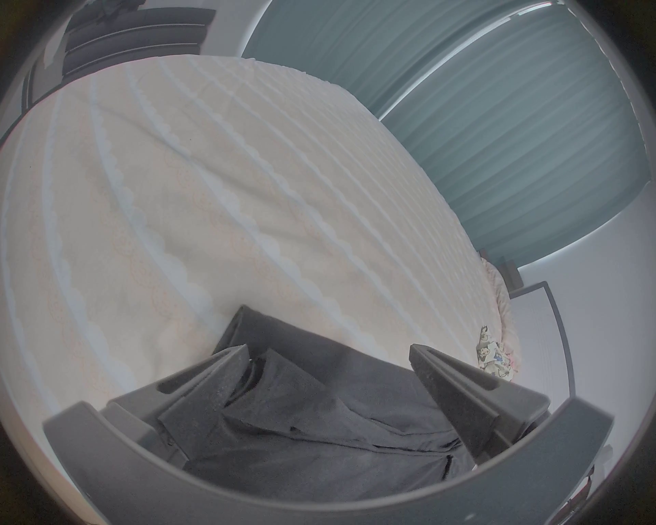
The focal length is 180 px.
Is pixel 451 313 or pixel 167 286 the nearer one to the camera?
pixel 167 286

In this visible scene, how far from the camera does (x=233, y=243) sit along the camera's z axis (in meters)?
0.141

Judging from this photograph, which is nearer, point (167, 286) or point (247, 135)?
point (167, 286)

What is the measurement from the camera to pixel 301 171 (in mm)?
231

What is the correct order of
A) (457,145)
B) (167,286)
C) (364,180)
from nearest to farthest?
(167,286)
(364,180)
(457,145)

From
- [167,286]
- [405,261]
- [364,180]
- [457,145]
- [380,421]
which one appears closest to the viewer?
[167,286]

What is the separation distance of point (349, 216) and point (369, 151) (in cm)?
32.5

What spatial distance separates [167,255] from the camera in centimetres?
10.4

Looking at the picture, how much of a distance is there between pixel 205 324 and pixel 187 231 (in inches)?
2.92

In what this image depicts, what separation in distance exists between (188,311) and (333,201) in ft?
0.709

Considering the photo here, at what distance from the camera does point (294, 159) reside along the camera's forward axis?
0.233m

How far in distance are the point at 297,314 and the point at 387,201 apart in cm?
31.7

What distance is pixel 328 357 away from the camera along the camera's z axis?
14.2cm

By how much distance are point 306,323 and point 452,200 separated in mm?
1556

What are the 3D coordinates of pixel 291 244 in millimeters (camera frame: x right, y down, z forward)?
(-36, -18, 177)

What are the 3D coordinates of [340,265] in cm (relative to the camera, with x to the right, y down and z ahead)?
(1.6, 0.3, 20.4)

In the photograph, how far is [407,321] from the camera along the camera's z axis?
0.790ft

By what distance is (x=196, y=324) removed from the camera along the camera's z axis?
0.102 metres

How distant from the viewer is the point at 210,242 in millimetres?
129

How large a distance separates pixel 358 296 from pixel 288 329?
9.5 cm

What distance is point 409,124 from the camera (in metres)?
1.004

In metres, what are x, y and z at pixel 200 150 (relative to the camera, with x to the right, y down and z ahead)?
(-0.139, -0.123, 0.149)
